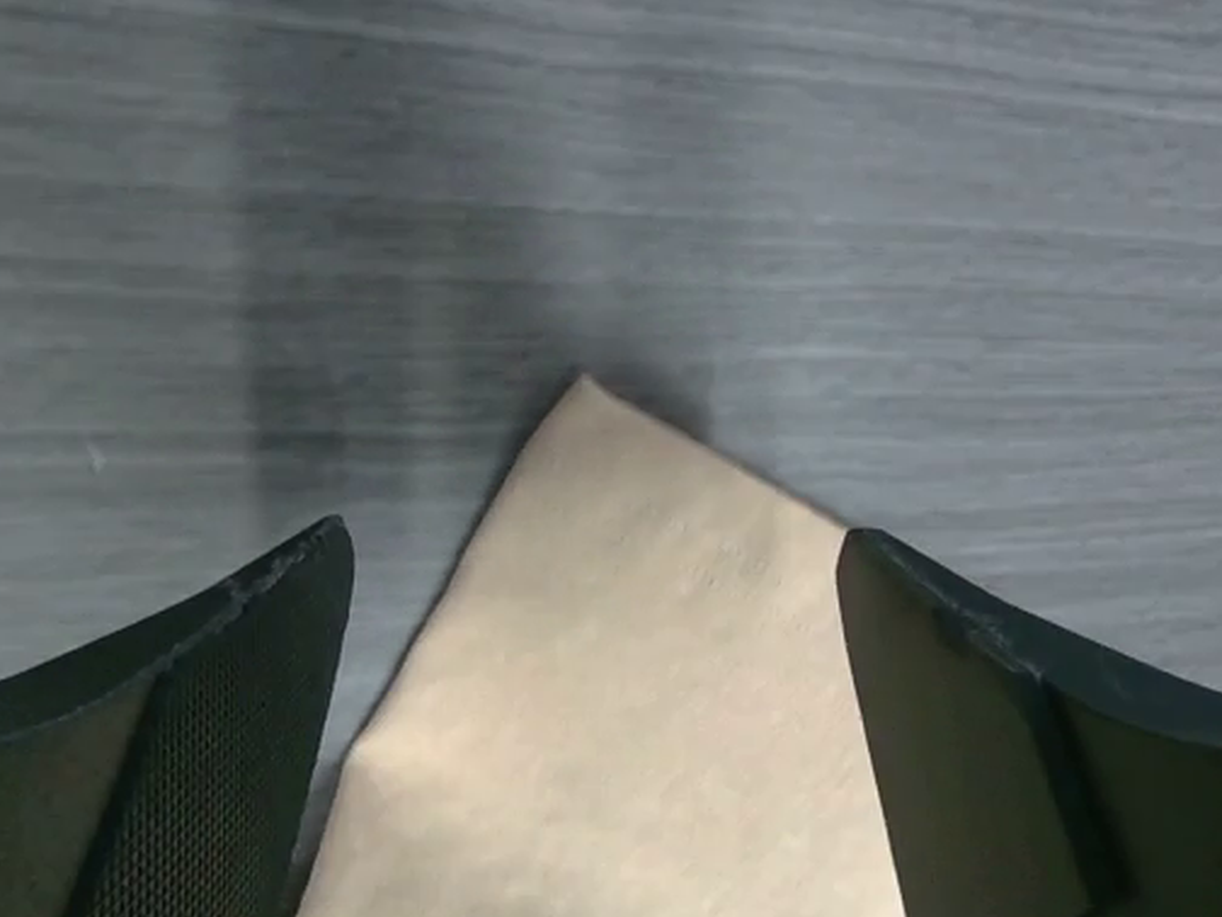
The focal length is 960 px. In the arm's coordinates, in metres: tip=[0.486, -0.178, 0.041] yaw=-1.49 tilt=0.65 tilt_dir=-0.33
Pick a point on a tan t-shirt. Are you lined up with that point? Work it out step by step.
Tan t-shirt: pixel (621, 762)
Where the gripper would land if lowered straight down: (568, 495)
Gap right in the image: about 0.011 m
Gap up in the image: about -0.059 m
Image right, in the arm's axes = (cos(yaw), sin(yaw)) = (cos(-1.49), sin(-1.49)) = (0.081, -0.997)
Image up, in the arm's axes = (-sin(yaw), cos(yaw)) = (0.997, 0.081)
Move = gap right * image right + gap up * image up = 0.011 * (0.081, -0.997) + (-0.059) * (0.997, 0.081) = (-0.058, -0.016) m
Target = tip + move = (0.486, -0.178) + (-0.058, -0.016) = (0.428, -0.194) m
Distance to move = sqrt((-0.058)^2 + (-0.016)^2) = 0.060 m
Lined up (within 0.02 m)? 0.060 >= 0.02, so no
